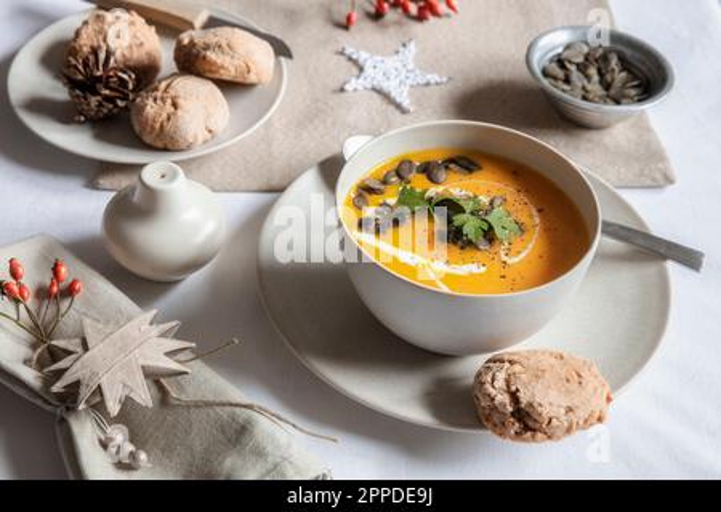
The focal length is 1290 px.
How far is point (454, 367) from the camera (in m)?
0.687
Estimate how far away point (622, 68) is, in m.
0.886
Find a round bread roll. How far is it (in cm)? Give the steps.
Pixel: (540, 396)
Endpoints: (473, 394), (609, 396)
Span in the image = √((609 − 473)² + (396 − 394)²) = 136 px
True span ≈ 6.7 cm
Distance = focal length × true span / span in the image = 1290 × 6.7 / 136 = 63.6 cm
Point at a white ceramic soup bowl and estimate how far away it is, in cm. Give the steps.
Pixel: (447, 306)
Endpoints: (460, 124), (467, 354)
Span in the image = √((467 − 460)² + (354 − 124)²) = 230 px
True span ≈ 11.9 cm
Distance = focal length × true span / span in the image = 1290 × 11.9 / 230 = 66.7 cm
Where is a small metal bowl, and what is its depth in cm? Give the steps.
Pixel: (625, 52)
Endpoints: (526, 64), (672, 85)
Span in the image = √((672 − 526)² + (85 − 64)²) = 148 px
True span ≈ 10.0 cm
Distance = focal length × true span / span in the image = 1290 × 10.0 / 148 = 87.2 cm
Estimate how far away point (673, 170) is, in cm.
82.9
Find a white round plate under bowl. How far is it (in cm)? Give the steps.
Pixel: (431, 378)
Endpoints: (268, 314), (665, 320)
Span in the image = √((665 − 268)² + (320 − 314)²) = 397 px
True span ≈ 21.6 cm
Distance = focal length × true span / span in the image = 1290 × 21.6 / 397 = 70.2 cm
